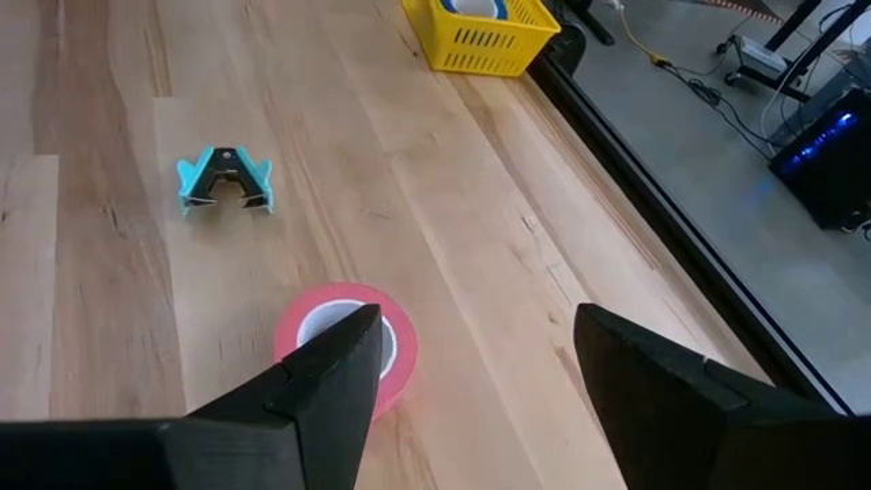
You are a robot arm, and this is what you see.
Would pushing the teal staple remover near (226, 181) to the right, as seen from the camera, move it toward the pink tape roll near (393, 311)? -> Yes.
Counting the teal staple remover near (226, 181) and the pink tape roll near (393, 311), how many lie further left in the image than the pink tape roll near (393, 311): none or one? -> One.
